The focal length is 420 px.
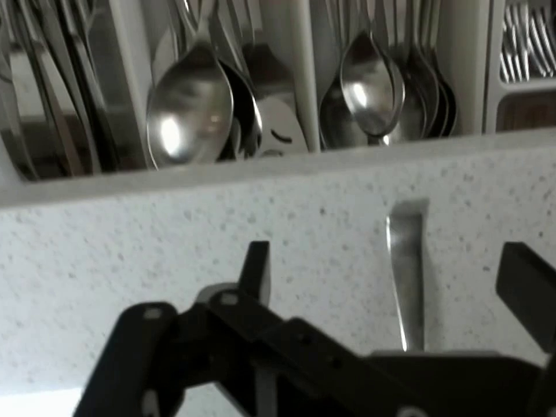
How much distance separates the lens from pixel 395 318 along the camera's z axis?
8.60 inches

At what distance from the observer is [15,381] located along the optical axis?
0.731 ft

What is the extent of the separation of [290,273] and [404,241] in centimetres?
5.7

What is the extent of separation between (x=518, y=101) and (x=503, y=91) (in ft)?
0.100

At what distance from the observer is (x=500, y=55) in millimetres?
286

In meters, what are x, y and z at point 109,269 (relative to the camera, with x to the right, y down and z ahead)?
(-0.078, 0.028, 0.202)

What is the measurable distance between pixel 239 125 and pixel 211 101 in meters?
0.025

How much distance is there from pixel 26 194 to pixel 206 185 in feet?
0.275

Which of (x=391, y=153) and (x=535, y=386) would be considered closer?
(x=535, y=386)

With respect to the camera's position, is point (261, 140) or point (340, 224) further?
point (261, 140)

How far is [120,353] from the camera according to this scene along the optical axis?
3.71 inches

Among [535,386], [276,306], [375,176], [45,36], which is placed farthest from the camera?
[45,36]

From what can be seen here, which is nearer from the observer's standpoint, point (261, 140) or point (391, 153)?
point (391, 153)

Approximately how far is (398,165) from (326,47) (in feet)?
0.482

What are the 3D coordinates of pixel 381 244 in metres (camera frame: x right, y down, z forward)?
(0.050, 0.017, 0.203)

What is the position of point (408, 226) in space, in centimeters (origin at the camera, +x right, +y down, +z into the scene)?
(6.2, 0.9, 19.8)

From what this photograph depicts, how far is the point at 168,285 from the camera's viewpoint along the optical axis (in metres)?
0.206

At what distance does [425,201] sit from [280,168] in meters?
0.070

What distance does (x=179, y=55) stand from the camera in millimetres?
302

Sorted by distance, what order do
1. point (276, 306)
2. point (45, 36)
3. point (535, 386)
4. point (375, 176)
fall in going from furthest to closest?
point (45, 36), point (276, 306), point (375, 176), point (535, 386)

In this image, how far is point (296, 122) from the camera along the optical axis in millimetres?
313

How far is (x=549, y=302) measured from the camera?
4.83 inches

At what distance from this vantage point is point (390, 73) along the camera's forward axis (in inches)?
11.63
